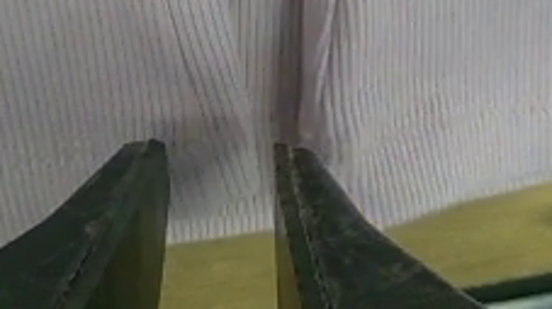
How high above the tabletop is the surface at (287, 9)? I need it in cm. 0.0
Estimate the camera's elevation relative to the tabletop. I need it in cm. 15.1
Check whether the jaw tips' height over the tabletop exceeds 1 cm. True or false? true
